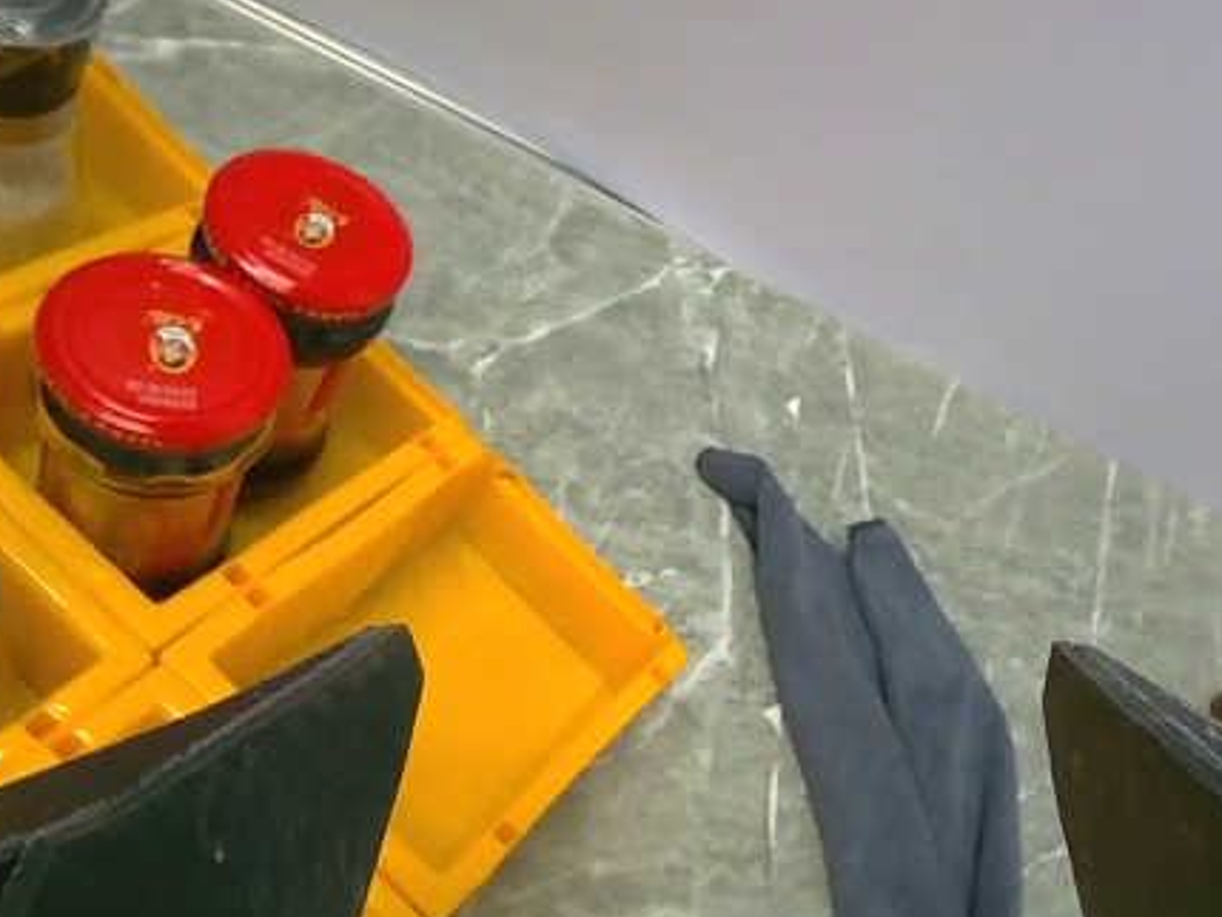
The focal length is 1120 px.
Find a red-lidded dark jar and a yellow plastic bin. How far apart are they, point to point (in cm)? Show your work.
Red-lidded dark jar: at (160, 351), depth ≈ 31.2 cm
Yellow plastic bin: at (545, 650), depth ≈ 48.9 cm
Offset in the image plane ≈ 12.6 cm
Depth offset = 48.9 - 31.2 = 17.7 cm
Total distance = sqrt(offset in the image plane^2 + depth offset^2) = sqrt(12.6^2 + 17.7^2) = 21.7 cm
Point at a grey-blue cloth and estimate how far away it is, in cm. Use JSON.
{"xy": [895, 721], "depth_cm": 56.8}
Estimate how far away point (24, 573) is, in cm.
32.3
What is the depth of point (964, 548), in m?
0.679
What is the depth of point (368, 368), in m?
0.463
